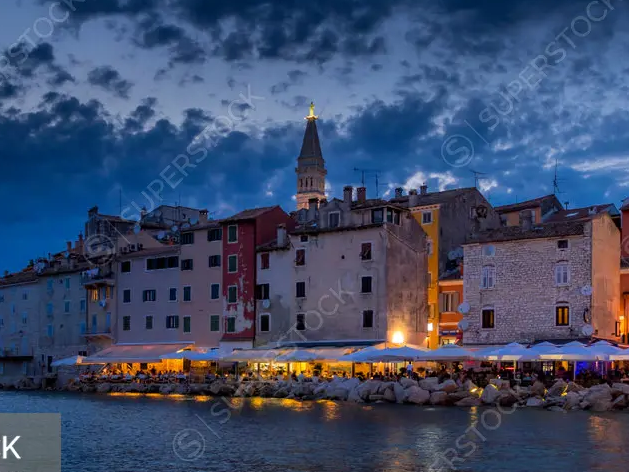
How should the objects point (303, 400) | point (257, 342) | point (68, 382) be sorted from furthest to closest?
point (68, 382)
point (257, 342)
point (303, 400)

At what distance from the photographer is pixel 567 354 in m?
45.9

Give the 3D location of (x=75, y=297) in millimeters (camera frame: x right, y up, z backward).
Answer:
(-18996, -4901, -77766)

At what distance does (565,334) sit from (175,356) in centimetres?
2492

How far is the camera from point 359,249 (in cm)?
5999

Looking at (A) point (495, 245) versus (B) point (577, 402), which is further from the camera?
(A) point (495, 245)

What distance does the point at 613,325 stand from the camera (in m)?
54.6

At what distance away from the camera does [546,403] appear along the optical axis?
44.4 metres

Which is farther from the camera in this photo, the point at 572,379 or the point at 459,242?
the point at 459,242

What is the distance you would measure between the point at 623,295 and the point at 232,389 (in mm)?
23392

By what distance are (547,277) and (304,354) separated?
13.9 meters

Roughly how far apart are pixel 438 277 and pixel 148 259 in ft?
69.6

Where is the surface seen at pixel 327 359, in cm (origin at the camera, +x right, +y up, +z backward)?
(70, -682, -5479)

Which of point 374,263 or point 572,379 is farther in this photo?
point 374,263

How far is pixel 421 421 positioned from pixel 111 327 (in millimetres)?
41293

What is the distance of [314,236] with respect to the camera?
62.2 metres

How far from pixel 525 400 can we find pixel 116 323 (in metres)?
37.3

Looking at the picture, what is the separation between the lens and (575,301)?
5304 cm

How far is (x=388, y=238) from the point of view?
59.2 metres

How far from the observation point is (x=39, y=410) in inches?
1929

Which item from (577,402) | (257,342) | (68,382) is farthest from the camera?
(68,382)

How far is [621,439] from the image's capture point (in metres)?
29.7

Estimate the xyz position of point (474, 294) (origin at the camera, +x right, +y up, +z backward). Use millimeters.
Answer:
(9187, -3366, -57495)
